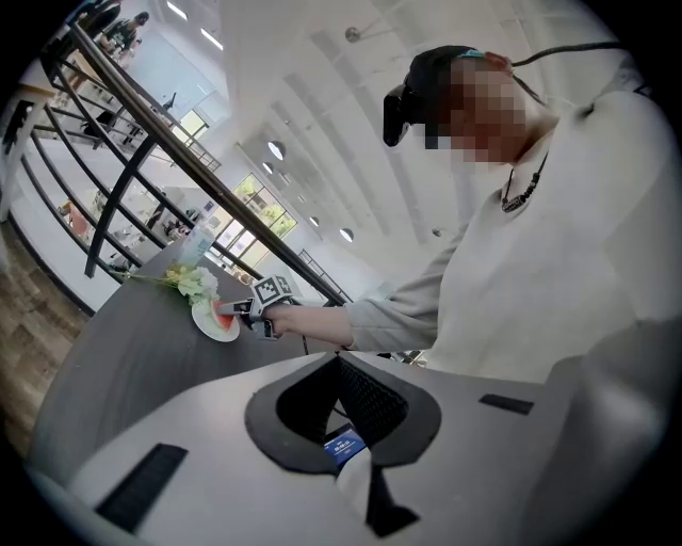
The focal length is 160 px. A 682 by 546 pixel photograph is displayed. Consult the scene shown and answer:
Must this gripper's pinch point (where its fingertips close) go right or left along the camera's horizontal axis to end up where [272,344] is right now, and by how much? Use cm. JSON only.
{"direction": "left", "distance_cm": 23.9}

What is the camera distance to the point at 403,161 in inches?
106.38

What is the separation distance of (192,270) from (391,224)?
4988mm

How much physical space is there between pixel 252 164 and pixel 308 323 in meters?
7.153

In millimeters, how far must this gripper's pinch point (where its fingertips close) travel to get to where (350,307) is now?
272

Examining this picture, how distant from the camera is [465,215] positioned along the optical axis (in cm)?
236.3

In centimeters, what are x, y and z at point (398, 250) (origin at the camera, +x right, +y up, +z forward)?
(194.4, 74.4, 509.2)

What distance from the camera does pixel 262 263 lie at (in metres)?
6.995

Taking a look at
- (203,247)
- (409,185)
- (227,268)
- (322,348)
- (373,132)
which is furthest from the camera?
(227,268)

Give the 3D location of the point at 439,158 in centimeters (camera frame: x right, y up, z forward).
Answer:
(162.9, 185.3, 203.3)

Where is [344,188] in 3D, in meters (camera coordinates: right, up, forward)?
(0.183, 2.647, 4.703)

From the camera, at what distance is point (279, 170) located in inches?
205.18

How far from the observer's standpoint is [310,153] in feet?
13.774

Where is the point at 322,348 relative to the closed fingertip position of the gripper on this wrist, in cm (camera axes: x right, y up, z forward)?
(-9.9, -36.3, 72.7)

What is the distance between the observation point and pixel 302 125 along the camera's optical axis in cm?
335.3

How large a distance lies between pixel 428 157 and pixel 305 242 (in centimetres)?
636.3

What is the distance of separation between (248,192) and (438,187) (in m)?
6.618

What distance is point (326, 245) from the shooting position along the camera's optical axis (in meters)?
7.277

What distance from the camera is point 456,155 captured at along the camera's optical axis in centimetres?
167.8

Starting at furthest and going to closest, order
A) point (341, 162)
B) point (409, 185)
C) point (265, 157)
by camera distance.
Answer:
point (265, 157), point (341, 162), point (409, 185)

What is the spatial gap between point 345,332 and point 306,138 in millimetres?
5265

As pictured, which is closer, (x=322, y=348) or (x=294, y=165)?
(x=322, y=348)

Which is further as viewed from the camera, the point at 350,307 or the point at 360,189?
the point at 360,189

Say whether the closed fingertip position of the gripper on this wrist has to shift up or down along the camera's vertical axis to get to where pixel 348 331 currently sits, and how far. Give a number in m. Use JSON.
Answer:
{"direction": "down", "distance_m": 0.080}

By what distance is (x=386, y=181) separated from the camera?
347.0 cm

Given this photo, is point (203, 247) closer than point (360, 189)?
Yes

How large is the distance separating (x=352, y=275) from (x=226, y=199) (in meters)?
5.274
